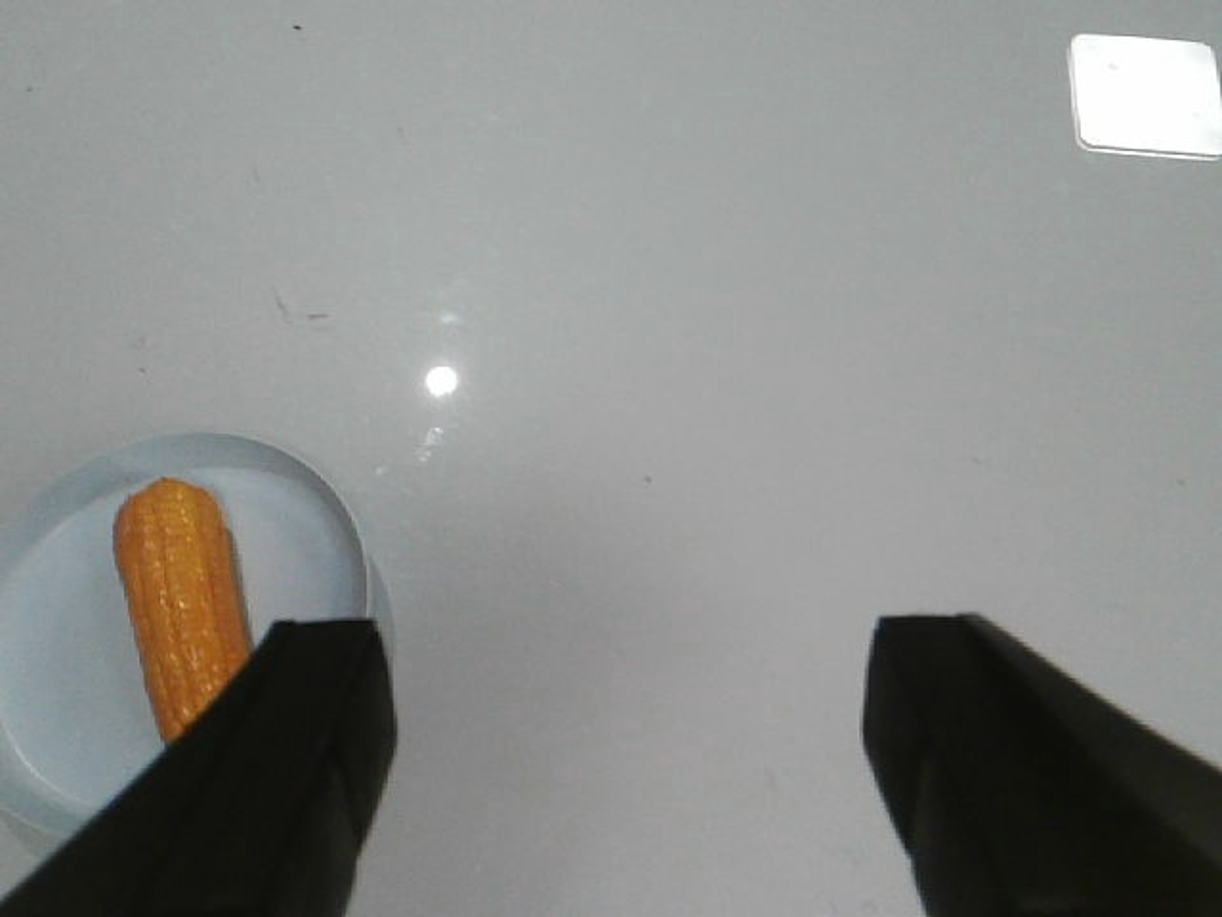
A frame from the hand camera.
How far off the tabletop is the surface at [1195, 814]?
35.4 cm

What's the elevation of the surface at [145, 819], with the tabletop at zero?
34.8 cm

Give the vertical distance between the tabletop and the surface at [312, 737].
33.9 cm

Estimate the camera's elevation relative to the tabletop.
43.1 cm

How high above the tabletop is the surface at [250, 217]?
0.0 cm

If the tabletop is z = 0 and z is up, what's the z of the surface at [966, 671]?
33.2 cm

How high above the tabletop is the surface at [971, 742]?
34.0 cm

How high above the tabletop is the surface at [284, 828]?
34.8 cm

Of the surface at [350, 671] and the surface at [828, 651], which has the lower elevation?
the surface at [828, 651]

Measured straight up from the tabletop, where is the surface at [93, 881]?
35.3 cm

